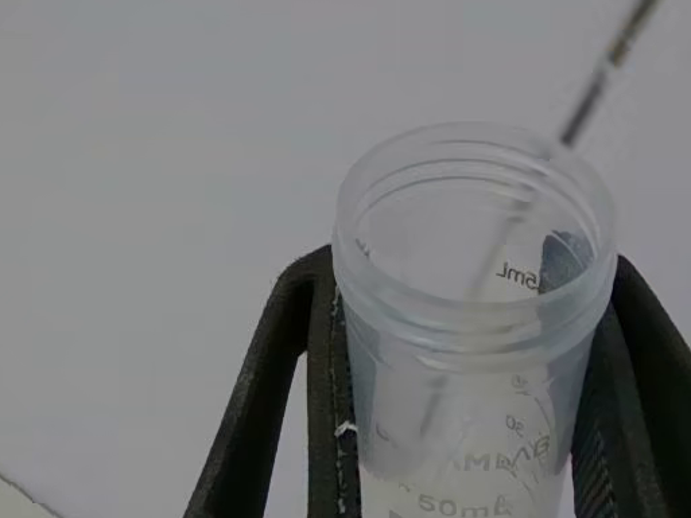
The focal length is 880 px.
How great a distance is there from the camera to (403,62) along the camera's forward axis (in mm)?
286

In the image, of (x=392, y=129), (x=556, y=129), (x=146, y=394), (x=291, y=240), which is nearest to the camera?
(x=556, y=129)

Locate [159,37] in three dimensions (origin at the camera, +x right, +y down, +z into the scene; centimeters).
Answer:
(-6.6, -7.9, 32.3)

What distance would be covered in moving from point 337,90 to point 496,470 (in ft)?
0.59

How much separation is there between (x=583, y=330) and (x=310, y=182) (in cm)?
19.4

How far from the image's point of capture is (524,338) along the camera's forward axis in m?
0.13

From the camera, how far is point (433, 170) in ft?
0.54

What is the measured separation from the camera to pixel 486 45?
0.891ft

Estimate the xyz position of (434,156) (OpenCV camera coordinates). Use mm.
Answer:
(17, -19, 164)

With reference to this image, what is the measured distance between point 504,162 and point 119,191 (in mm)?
232

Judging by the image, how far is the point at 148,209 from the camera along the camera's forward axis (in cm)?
35.7

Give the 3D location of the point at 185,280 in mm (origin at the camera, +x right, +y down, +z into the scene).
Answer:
(-65, 9, 364)

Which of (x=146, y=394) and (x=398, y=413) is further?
(x=146, y=394)

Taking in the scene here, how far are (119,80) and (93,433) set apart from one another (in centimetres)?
18.2

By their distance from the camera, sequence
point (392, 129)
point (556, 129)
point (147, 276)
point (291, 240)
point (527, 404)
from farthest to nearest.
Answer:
point (147, 276) > point (291, 240) > point (392, 129) > point (556, 129) > point (527, 404)

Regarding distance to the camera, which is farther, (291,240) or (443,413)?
(291,240)

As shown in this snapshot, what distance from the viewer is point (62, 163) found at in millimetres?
368

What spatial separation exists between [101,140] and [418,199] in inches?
8.67

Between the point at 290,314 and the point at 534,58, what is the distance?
14.6 centimetres

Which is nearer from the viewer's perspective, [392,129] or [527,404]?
[527,404]

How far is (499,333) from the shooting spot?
5.12 inches

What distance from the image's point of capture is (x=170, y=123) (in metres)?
0.34

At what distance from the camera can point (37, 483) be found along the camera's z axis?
46.7 centimetres
